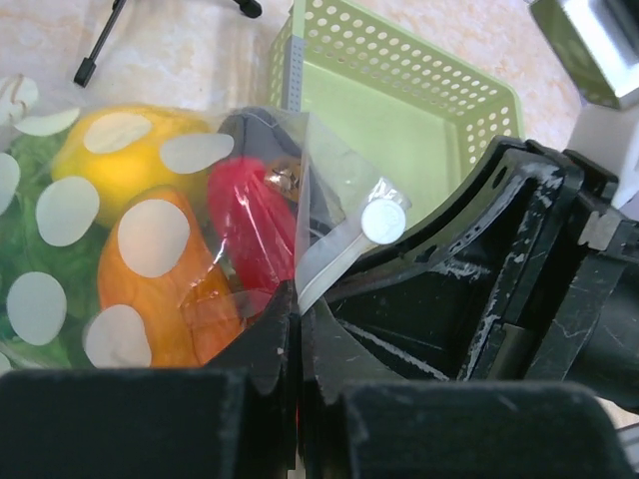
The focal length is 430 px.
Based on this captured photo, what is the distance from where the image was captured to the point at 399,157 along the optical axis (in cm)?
49.7

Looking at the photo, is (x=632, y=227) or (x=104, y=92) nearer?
(x=632, y=227)

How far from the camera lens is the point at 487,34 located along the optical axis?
677 millimetres

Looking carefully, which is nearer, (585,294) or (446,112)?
(585,294)

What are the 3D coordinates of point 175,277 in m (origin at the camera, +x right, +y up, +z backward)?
(-0.052, -0.014, -0.153)

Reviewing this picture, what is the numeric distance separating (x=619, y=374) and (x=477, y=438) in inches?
5.32

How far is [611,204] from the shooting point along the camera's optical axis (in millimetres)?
122

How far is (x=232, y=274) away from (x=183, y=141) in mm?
62

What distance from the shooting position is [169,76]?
365 mm

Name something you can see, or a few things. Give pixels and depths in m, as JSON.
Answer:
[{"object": "bag", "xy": [58, 210], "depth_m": 0.168}, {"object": "zipper", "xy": [329, 267], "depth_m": 0.133}]

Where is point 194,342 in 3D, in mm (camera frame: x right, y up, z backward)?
(-44, -36, -149)

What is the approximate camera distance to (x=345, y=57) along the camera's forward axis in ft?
1.465

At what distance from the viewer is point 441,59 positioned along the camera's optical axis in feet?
1.492

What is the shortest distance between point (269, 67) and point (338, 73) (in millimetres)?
86

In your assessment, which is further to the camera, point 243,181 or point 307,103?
point 307,103

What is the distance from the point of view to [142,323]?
0.152 metres

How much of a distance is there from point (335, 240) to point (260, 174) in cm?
4.4

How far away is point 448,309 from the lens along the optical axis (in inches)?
5.90
